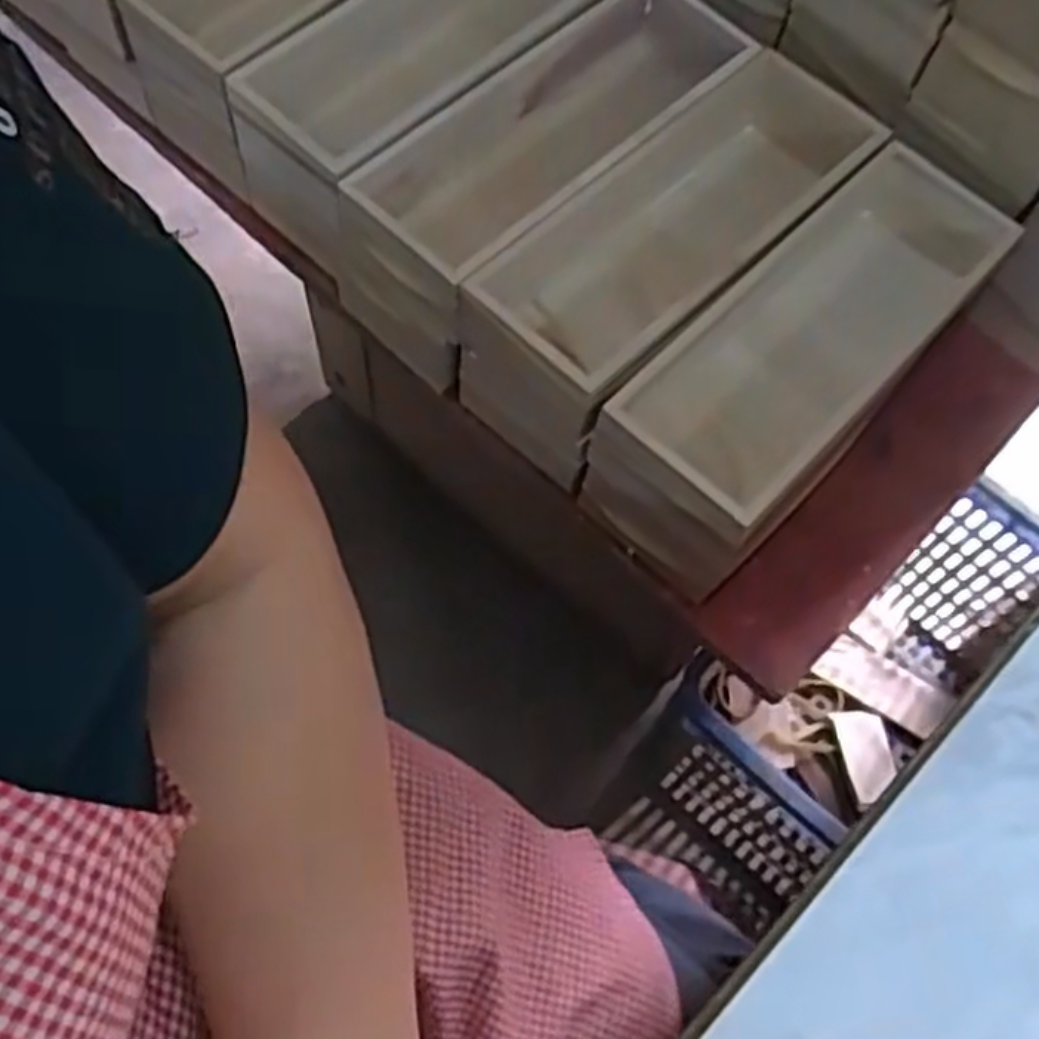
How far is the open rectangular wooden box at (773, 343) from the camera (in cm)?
65.4
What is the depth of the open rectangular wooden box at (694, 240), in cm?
68.2
